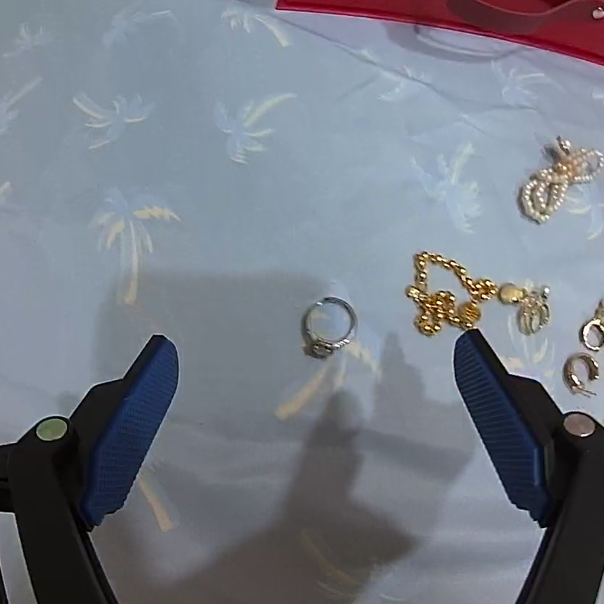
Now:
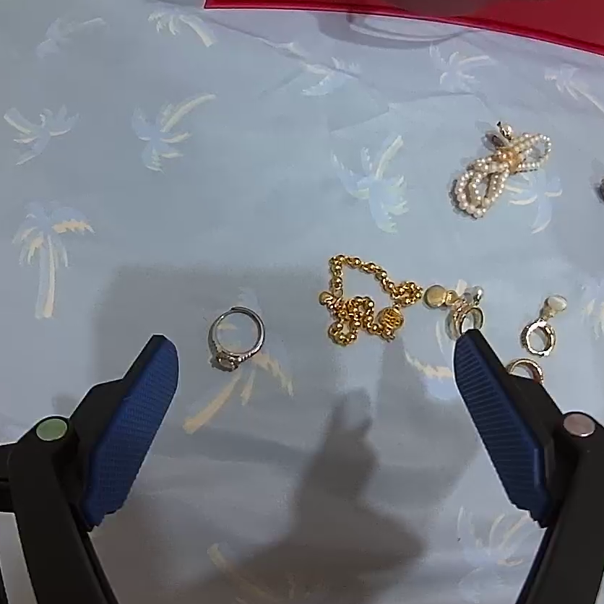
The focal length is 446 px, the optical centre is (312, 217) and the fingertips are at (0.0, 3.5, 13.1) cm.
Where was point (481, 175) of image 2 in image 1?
[544, 184]
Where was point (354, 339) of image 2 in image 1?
[438, 330]
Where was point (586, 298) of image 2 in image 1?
out of view
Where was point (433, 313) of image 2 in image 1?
[505, 309]
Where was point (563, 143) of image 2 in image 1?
out of view
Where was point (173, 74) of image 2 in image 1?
[251, 70]
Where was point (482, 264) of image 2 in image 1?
[547, 266]
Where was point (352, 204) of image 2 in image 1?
[431, 204]
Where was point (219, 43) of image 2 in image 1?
[296, 44]
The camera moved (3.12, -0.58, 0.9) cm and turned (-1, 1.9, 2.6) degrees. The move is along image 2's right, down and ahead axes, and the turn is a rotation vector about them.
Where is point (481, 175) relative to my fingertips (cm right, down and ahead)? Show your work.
In image 1: (544, 184)
Lens distortion: too large to triangulate
Estimated depth ≈ 20.7 cm
Right of the camera ≈ 8.3 cm
Down from the camera ≈ -2.0 cm
Offset = (right, down, depth) - fingertips = (8.3, -2.0, 20.7) - (0.0, 3.5, 13.1) = (8.3, -5.5, 7.6) cm
Would closing now pinch that exact spot? no
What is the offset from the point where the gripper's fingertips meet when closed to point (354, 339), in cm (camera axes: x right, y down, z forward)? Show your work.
In image 1: (438, 330)
Lens distortion: too large to triangulate
Estimated depth ≈ 16.7 cm
Right of the camera = (x - centre x) × depth / focal length = (354 - 312) × 16.7 / 446 = 1.6 cm
Down from the camera = (y - centre y) × depth / focal length = (339 - 217) × 16.7 / 446 = 4.6 cm
Offset = (right, down, depth) - fingertips = (1.6, 4.6, 16.7) - (0.0, 3.5, 13.1) = (1.6, 1.1, 3.6) cm
Would closing now pinch that exact spot? no
